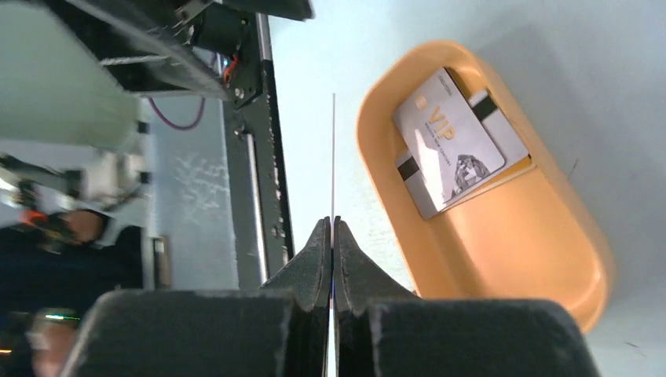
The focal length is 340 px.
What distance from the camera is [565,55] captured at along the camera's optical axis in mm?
195

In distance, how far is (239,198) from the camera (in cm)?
47.2

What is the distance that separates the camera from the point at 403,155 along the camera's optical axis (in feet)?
0.87

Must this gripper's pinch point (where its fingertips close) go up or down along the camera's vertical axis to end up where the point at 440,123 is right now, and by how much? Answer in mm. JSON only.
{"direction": "up", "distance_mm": 63}

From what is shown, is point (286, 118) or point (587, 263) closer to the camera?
point (587, 263)

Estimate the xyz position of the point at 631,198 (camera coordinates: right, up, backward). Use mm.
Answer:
(153, -5, -174)

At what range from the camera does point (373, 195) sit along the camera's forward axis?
0.988 ft

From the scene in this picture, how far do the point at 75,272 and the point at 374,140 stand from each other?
1035 mm

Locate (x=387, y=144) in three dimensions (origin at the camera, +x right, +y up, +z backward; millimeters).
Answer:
(41, 36, -271)

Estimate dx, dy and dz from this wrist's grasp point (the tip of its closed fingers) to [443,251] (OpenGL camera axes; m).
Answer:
(0.079, -0.029, -0.094)

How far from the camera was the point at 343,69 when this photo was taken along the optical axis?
329mm

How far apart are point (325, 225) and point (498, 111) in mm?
147

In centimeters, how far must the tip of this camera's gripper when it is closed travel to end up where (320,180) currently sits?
20.6

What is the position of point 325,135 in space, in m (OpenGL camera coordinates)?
(-0.011, 0.055, -0.348)

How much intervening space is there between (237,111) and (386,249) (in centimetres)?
30.5

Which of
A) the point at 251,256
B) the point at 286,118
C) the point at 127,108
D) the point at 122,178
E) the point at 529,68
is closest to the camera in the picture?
the point at 529,68

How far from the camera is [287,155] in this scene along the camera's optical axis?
396 mm

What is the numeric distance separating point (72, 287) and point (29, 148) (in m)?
1.22

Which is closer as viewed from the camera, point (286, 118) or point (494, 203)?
point (494, 203)

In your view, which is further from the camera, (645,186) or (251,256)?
(251,256)

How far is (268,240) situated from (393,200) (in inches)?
8.62

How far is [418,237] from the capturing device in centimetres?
24.2

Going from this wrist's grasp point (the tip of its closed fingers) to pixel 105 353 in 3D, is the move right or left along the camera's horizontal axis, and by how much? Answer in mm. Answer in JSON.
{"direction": "left", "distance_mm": 19}

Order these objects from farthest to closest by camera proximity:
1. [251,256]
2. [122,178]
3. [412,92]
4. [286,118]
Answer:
[122,178] → [251,256] → [286,118] → [412,92]

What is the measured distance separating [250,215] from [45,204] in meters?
0.86

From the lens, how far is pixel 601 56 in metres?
0.18

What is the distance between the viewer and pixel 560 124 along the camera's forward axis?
0.645 ft
